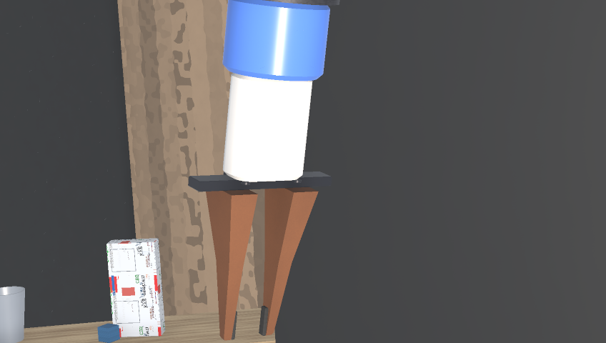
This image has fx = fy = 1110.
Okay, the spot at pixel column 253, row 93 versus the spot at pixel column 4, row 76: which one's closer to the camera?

Should be the spot at pixel column 253, row 93.

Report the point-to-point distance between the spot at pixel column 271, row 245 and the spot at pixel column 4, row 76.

About 326 cm, straight-line.

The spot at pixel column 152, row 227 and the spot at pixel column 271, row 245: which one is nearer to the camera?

The spot at pixel column 271, row 245 is in front.

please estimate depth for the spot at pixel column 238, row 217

The spot at pixel column 238, row 217 sits about 62 cm away.

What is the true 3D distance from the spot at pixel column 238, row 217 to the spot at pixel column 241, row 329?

Looks like 154 cm.

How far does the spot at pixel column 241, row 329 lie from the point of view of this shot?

214 cm, roughly.

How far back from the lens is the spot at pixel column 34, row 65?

Close to 384 cm.

